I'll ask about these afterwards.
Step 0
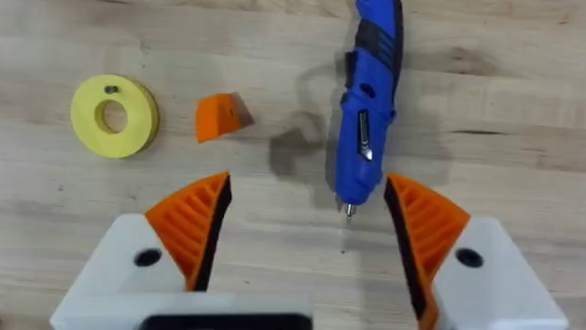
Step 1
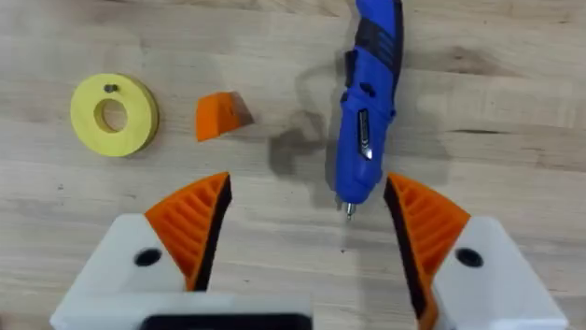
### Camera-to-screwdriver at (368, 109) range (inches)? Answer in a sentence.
Seen from the camera, the screwdriver at (368, 109) lies at a depth of 12.8 inches.

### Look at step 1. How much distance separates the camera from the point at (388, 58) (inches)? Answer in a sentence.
The distance from the camera to the point at (388, 58) is 12.5 inches.

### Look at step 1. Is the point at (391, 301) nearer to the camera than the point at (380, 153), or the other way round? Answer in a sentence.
Between the point at (380, 153) and the point at (391, 301), the lens is nearest to the point at (380, 153).

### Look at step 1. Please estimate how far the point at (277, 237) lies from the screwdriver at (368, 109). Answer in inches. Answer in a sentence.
The real-world distance between the point at (277, 237) and the screwdriver at (368, 109) is approximately 7.2 inches.

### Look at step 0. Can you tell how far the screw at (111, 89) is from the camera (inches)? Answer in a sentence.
In camera coordinates, the screw at (111, 89) has a depth of 14.0 inches.

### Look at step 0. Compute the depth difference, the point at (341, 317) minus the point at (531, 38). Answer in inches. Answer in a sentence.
Compared with the point at (531, 38), the point at (341, 317) is farther from the lens by 3.1 inches.

